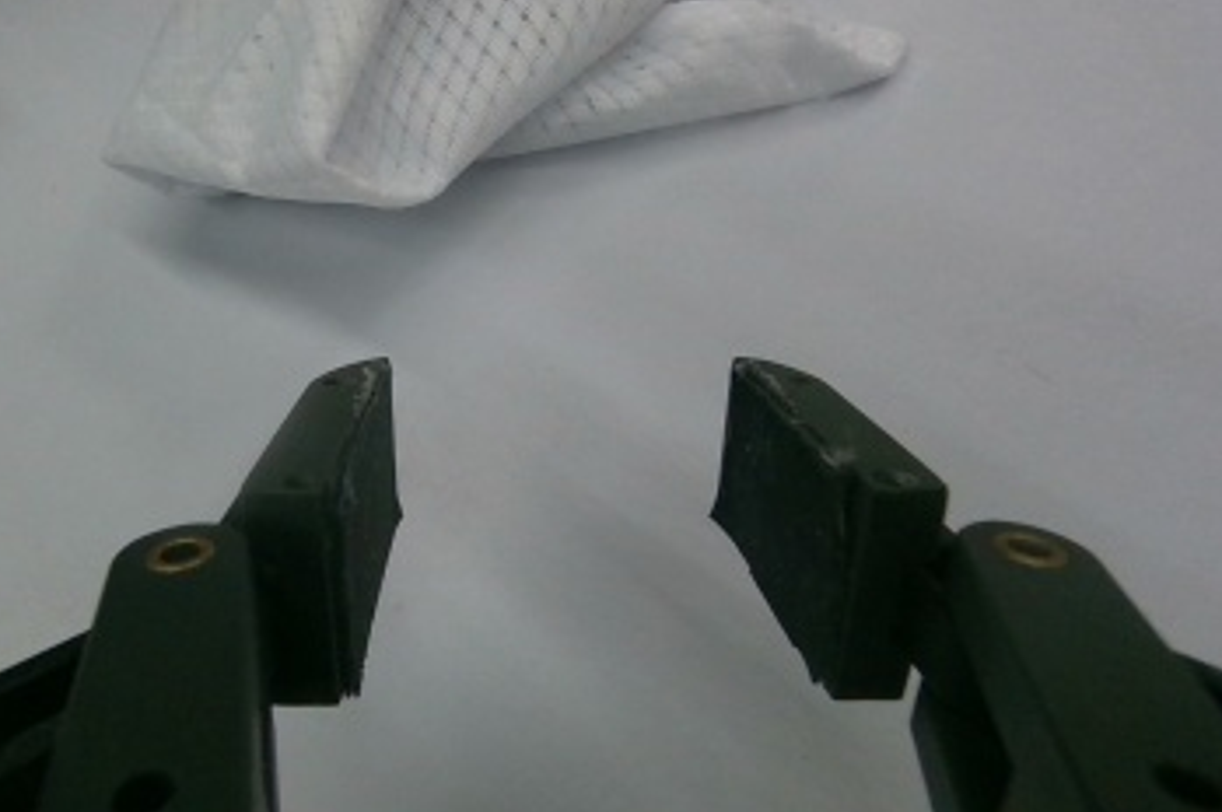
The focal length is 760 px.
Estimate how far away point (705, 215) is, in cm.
18.1
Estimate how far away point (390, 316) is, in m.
0.180
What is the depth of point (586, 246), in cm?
18.1
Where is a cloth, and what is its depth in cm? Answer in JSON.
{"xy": [460, 82], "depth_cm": 16.5}
